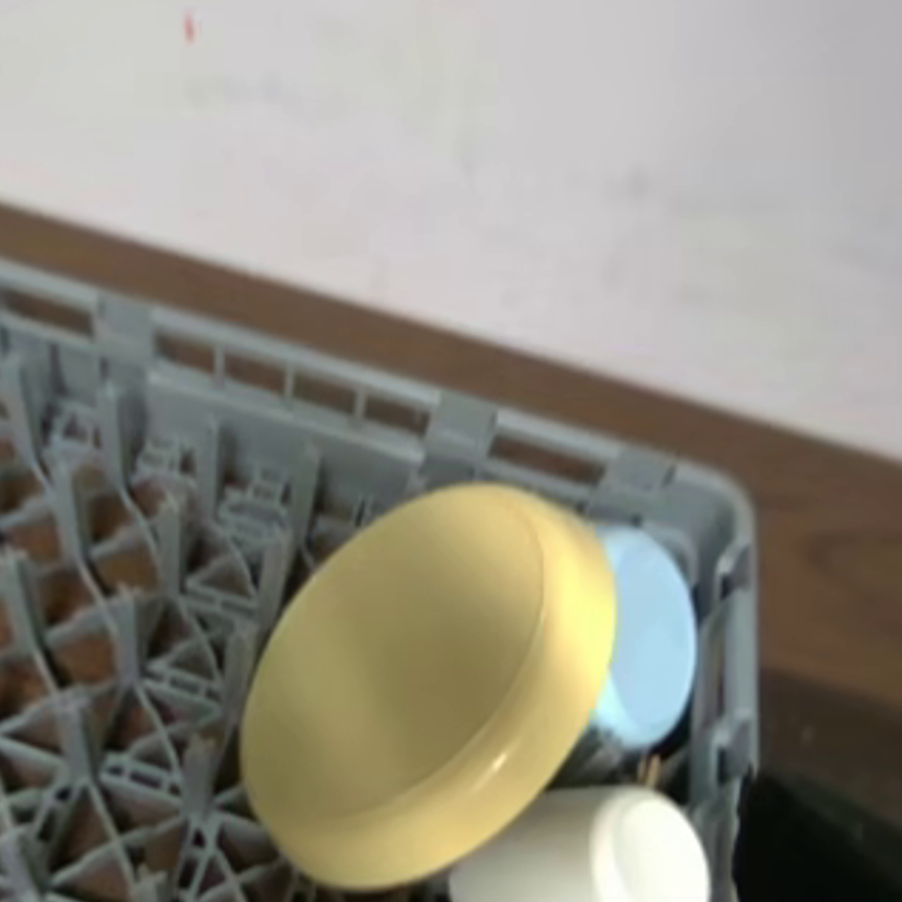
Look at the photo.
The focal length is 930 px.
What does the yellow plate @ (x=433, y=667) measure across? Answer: 16.9cm.
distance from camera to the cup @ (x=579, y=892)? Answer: 34.1cm.
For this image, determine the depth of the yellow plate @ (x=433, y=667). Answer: 35.4cm.
